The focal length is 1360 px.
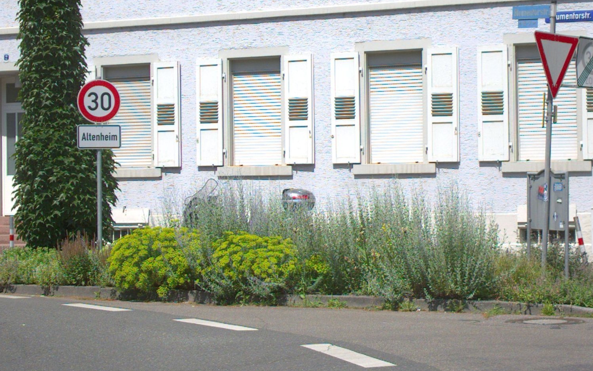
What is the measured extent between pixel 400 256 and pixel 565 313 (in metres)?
2.12

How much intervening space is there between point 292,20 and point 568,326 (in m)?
11.2

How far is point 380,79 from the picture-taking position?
905 inches

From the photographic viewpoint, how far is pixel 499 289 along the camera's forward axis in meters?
14.9

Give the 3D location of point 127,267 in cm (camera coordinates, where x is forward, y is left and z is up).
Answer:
(1682, 210, -101)

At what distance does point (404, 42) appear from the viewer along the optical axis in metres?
22.7

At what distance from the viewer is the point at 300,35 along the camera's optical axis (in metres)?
23.5

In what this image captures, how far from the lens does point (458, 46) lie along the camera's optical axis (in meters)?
22.3

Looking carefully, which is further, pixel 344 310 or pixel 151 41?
pixel 151 41

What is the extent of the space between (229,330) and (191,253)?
11.8ft

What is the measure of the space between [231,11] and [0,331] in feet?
38.6

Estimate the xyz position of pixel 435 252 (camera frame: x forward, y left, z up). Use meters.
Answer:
(14.85, -1.51, -0.72)

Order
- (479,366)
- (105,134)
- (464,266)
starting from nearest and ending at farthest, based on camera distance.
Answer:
(479,366)
(464,266)
(105,134)

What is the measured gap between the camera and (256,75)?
24.0 m

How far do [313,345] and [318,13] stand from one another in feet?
40.9

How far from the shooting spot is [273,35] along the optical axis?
77.6 ft

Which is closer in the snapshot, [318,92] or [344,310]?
[344,310]

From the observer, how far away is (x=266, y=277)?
624 inches

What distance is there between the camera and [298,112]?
23.4 m

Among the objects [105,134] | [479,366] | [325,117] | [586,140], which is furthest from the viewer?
[325,117]

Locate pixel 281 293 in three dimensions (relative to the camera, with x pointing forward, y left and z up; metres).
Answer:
(15.75, 0.17, -1.24)

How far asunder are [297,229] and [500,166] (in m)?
6.05
